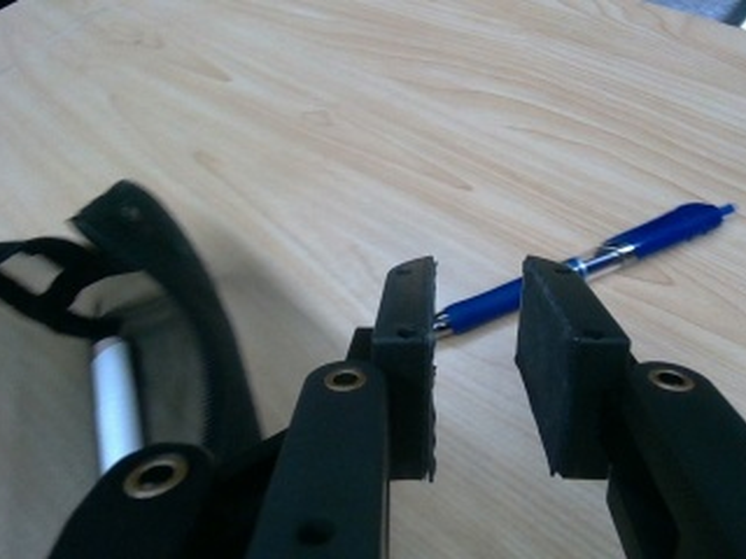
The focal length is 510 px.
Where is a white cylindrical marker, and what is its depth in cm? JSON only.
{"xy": [115, 390], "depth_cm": 19.4}
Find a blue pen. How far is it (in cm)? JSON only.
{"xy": [691, 220], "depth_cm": 21.1}
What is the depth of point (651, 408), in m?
0.065
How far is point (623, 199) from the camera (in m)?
0.232
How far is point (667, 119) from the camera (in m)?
0.258
